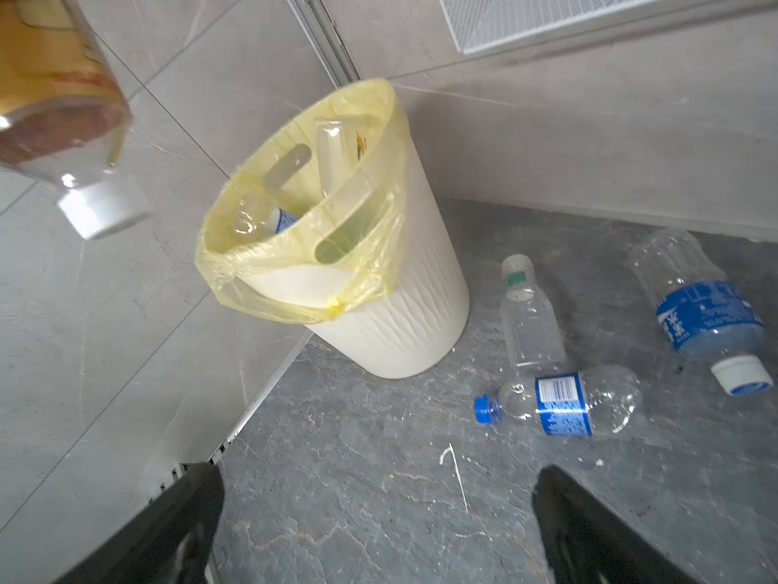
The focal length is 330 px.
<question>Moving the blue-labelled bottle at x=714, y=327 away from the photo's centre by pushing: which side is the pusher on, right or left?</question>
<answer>left</answer>
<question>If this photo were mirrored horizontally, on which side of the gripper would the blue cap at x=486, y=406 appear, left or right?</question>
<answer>left</answer>
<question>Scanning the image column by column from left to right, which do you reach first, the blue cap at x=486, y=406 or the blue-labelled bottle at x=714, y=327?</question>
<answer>the blue cap</answer>
